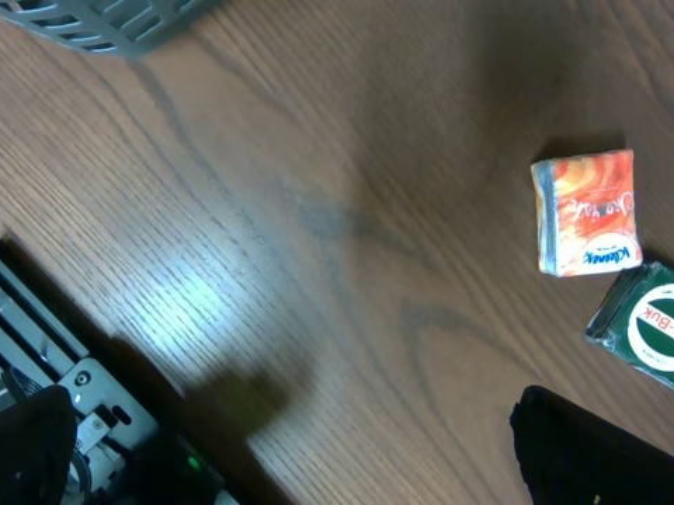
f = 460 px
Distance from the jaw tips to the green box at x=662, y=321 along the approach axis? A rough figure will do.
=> ~16 centimeters.
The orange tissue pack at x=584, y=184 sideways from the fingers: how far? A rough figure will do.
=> Right: 18 centimeters.
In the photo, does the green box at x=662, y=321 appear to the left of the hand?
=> No.
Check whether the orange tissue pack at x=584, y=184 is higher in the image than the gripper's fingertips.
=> Yes.
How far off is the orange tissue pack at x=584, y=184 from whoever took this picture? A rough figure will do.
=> ~27 centimeters.
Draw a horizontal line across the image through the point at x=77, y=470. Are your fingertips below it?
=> No.
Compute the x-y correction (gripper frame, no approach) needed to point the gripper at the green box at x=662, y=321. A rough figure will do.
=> Right: 23 centimeters, down: 9 centimeters.
